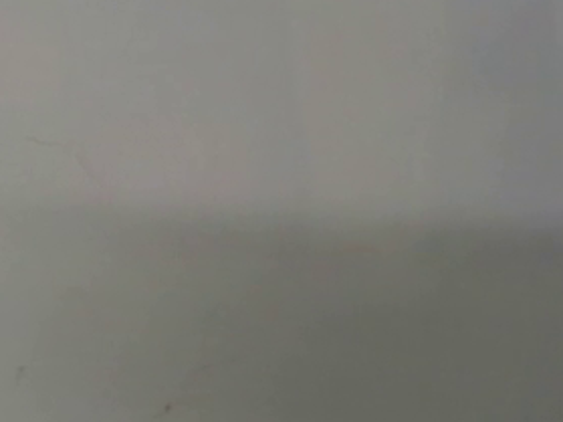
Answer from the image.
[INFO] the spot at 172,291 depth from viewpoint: 7.6 inches
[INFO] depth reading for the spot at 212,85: 8.7 inches
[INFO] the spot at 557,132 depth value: 8.1 inches
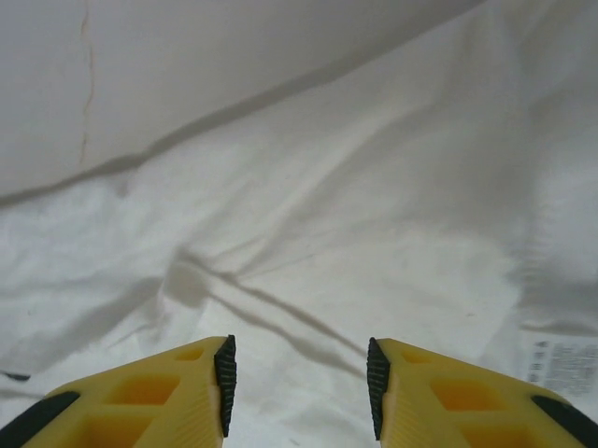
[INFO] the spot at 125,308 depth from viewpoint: 8.8 inches
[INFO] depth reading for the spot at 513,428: 2.2 inches
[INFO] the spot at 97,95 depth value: 7.3 inches
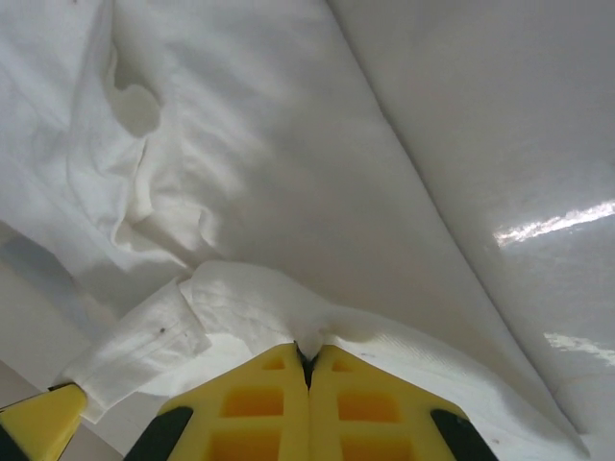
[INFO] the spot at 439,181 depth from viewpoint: 5.0 inches
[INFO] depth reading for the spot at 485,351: 6.2 inches
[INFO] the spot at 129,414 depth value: 18.2 inches
